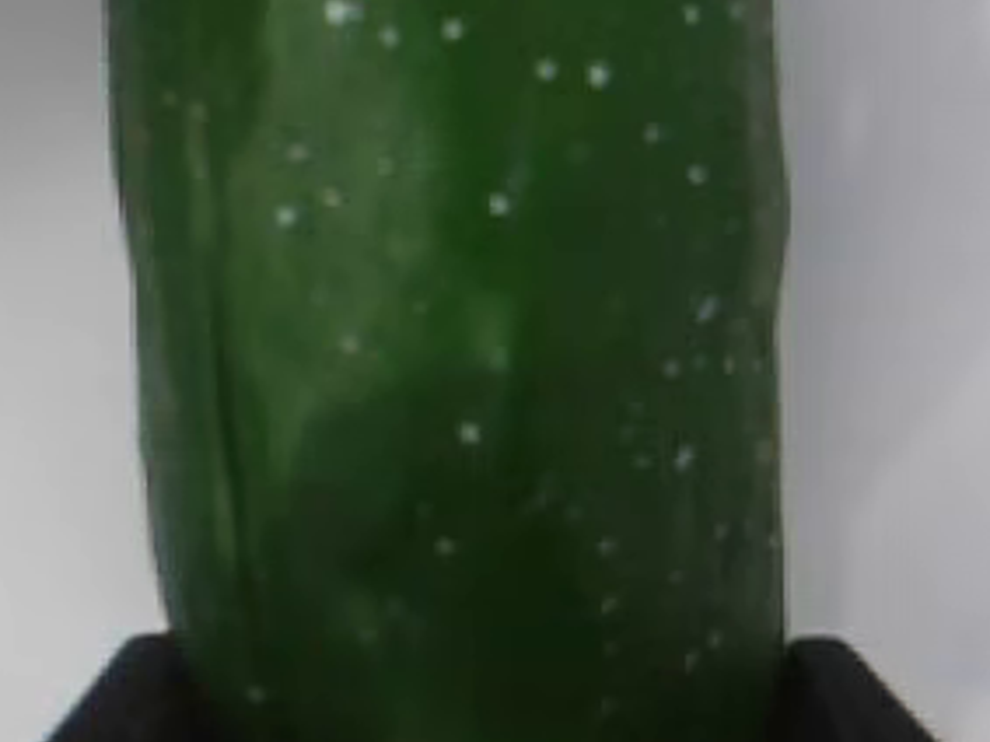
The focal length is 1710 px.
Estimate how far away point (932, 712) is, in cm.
15.0
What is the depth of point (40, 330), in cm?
13.7
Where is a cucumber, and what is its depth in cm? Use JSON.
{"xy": [446, 71], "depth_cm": 9.4}
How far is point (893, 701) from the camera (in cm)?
10.3
